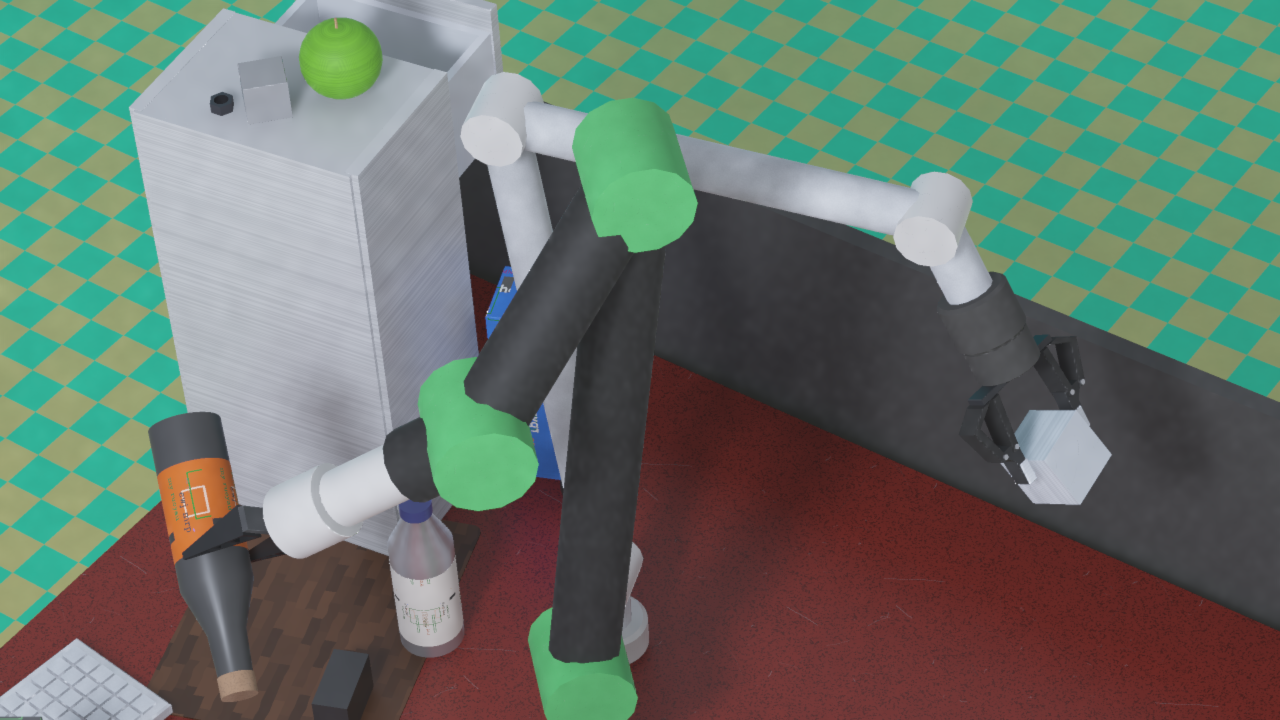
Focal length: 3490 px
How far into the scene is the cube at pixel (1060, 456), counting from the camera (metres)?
2.86 metres
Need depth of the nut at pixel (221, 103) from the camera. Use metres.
3.07 metres
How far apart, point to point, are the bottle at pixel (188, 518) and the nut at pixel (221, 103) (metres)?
0.45 metres
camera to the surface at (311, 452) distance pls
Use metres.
3.27 metres
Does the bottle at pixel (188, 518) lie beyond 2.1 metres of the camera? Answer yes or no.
yes
